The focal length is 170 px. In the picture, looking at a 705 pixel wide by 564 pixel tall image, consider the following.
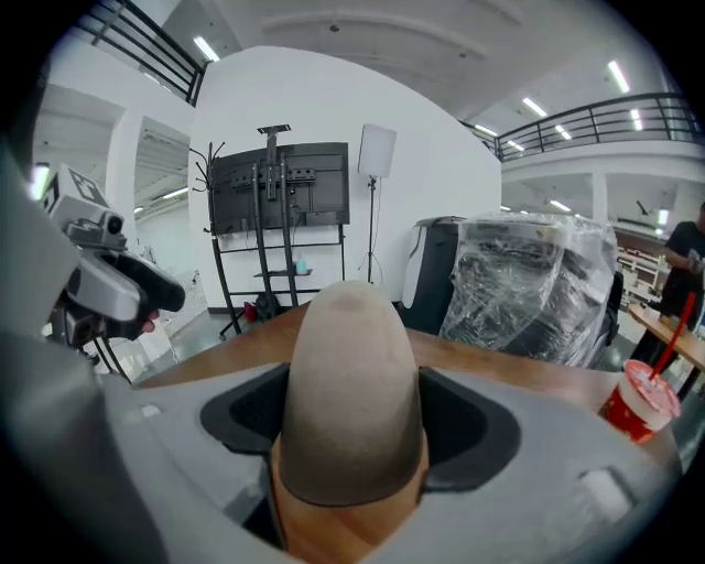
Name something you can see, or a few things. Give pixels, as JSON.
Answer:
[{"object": "cup", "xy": [639, 402]}]

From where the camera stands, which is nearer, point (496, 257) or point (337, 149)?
point (496, 257)

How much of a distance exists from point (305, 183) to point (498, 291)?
4.260 ft

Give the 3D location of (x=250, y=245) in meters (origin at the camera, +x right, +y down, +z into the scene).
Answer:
(-0.922, -0.335, 1.331)

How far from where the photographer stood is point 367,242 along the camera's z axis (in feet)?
4.99

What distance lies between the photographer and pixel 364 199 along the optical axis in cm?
140.4

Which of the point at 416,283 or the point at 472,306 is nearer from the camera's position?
the point at 472,306

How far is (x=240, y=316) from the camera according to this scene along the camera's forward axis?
1692 mm

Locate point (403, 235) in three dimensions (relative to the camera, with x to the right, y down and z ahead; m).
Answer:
(0.497, -0.471, 1.583)

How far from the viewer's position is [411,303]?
140.1cm

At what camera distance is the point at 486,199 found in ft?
5.21

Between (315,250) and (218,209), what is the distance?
0.88 meters

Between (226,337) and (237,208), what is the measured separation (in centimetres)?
118.2

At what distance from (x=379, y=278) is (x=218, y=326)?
1841 millimetres

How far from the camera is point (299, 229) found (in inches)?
52.78

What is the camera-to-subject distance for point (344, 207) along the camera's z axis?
3.964 ft

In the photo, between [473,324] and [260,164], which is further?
[260,164]

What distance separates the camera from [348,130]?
1220mm
